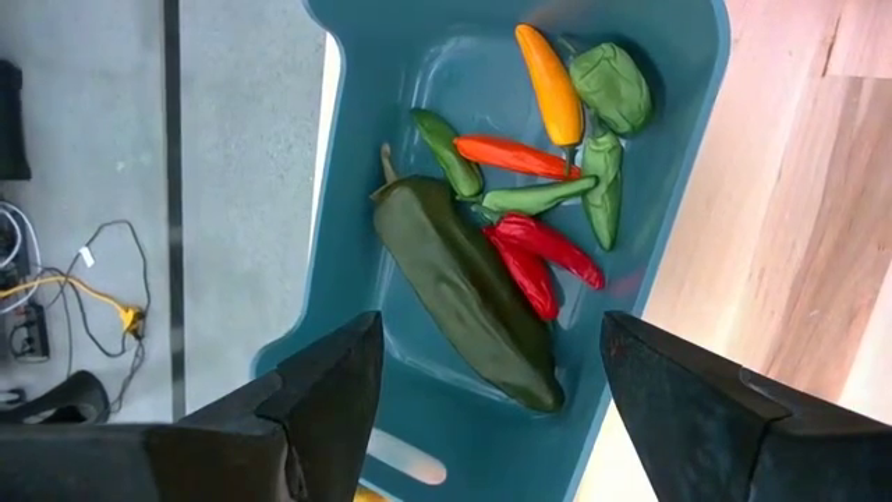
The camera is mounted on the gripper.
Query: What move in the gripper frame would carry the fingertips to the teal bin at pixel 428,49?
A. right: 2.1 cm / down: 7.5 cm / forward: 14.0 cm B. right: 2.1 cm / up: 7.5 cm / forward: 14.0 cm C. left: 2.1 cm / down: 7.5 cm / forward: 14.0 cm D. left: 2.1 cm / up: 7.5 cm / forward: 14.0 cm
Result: D
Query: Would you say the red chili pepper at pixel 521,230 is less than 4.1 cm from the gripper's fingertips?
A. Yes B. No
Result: B
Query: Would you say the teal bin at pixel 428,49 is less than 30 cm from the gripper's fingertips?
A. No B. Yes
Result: B
